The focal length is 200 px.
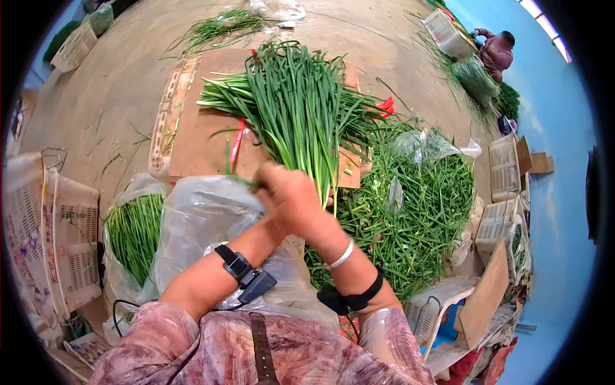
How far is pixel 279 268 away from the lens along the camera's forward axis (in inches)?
14.71

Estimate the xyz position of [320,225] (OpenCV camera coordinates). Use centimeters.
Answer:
(2.4, 4.0, 25.1)

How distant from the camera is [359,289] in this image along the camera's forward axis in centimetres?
26.8

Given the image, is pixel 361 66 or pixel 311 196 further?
pixel 361 66

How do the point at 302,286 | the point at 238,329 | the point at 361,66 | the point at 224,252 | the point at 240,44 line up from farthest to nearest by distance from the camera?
the point at 361,66, the point at 240,44, the point at 302,286, the point at 224,252, the point at 238,329

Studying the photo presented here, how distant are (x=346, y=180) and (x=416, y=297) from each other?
2.275ft

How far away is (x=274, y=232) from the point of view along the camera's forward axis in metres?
0.335

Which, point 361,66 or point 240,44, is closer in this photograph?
point 240,44

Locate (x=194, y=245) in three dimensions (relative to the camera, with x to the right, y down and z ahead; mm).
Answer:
(-195, 92, 310)

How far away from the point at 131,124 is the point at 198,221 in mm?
971

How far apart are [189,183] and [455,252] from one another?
54.16 inches

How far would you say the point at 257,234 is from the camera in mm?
315

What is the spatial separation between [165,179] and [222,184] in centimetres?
19.3

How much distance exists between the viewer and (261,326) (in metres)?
0.212

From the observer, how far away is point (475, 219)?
0.879 meters

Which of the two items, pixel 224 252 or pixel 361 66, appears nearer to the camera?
pixel 224 252

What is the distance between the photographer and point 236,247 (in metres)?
0.299

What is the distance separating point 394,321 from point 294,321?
149 mm

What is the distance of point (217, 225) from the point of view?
1.131 feet

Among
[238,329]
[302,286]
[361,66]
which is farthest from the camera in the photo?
[361,66]

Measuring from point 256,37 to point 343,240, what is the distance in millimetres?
1223

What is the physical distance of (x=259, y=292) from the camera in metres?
0.288

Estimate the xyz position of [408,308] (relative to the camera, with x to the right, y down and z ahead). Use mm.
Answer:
(516, 549, 733)
